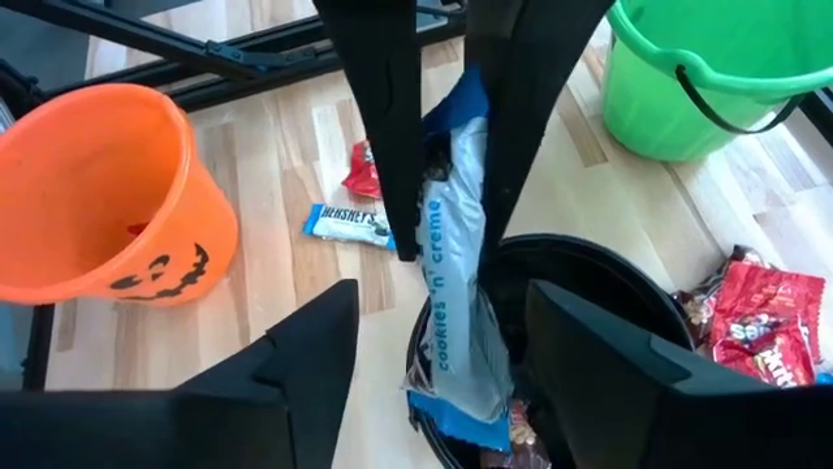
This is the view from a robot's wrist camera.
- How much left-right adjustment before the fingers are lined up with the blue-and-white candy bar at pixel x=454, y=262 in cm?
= 0.2 left
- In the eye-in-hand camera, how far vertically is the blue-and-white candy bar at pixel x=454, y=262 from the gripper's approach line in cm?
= 1.8 up
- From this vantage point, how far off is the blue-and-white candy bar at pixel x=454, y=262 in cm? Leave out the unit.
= 9.0
